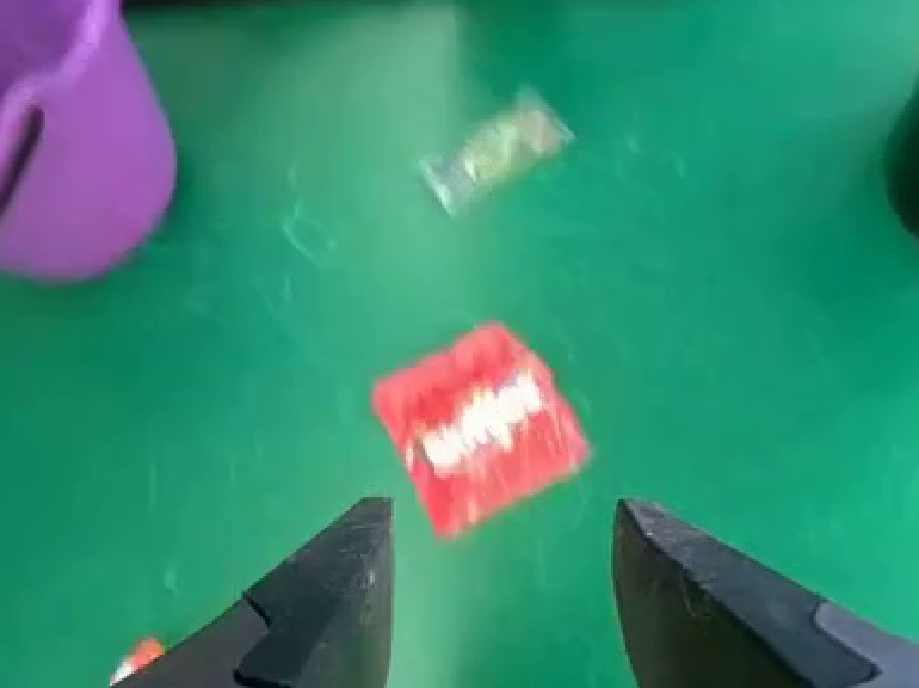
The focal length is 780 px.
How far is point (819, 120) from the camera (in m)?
0.390
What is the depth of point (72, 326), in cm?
40.0
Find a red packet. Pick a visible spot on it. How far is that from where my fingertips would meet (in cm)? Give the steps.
Where the fingertips would meet: at (523, 545), depth ≈ 10.9 cm
Red packet: at (478, 416), depth ≈ 35.5 cm
Ahead = object depth - fingertip depth = 35.5 - 10.9 = 24.6 cm
Right of the fingertips ≈ 0.3 cm
Down from the fingertips ≈ -1.7 cm
Distance = √(ahead² + right² + down²) = √(24.6² + 0.3² + (-1.7)²) = 24.7 cm
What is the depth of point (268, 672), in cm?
6.1
